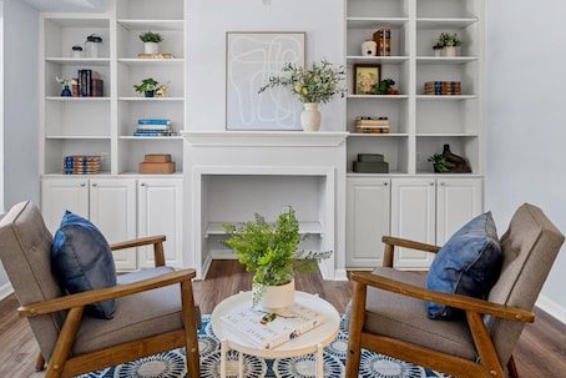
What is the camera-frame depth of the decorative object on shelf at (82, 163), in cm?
359.2
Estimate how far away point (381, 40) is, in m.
3.660
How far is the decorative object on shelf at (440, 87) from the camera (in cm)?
365.4
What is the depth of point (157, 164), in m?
3.574
